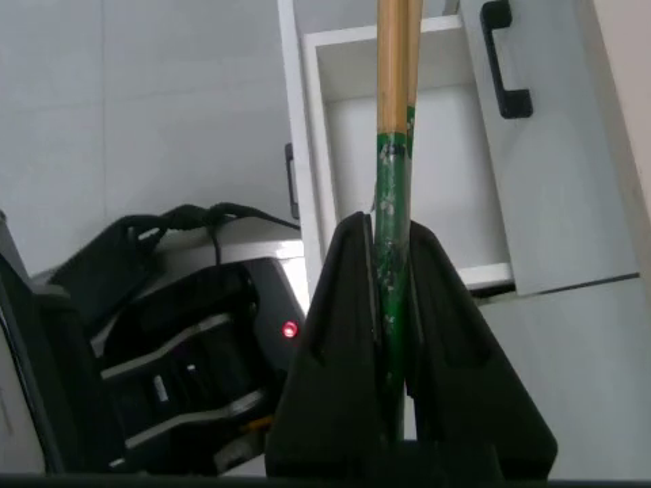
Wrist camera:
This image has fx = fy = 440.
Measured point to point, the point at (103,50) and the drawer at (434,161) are 95.8 cm apart.
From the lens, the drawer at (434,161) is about 61.7 cm away.
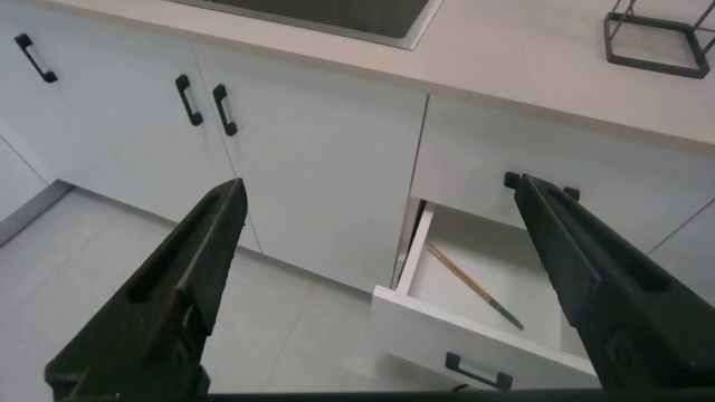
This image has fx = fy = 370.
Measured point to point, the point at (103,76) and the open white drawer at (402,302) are 69.3 cm apart.
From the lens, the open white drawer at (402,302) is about 50.7 cm away.
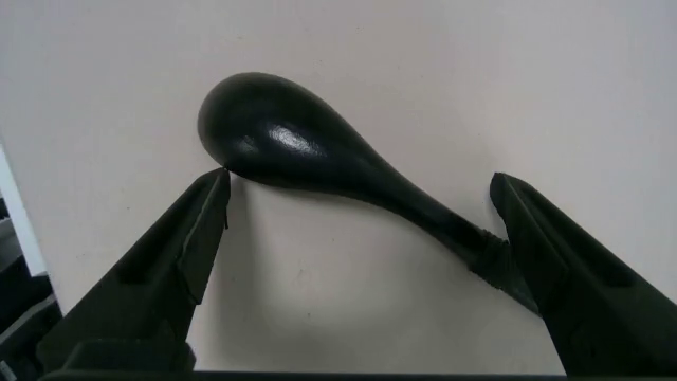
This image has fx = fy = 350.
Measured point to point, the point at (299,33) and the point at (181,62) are 5.8 cm apart.
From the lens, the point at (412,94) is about 15.7 cm away.
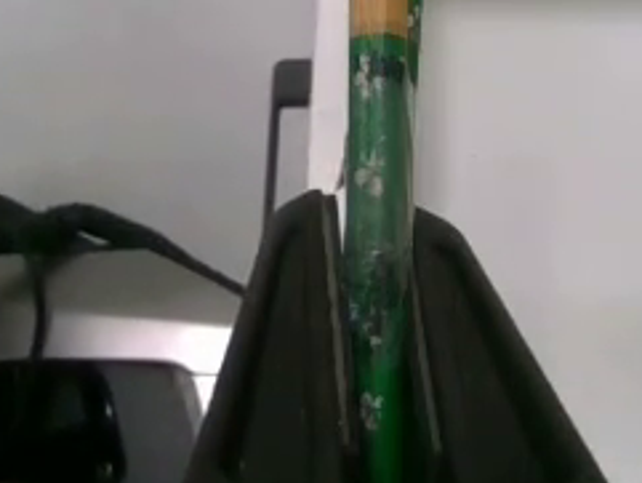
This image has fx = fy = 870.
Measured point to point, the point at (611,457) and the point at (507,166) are 15.1 cm apart.
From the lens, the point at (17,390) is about 58.8 cm away.
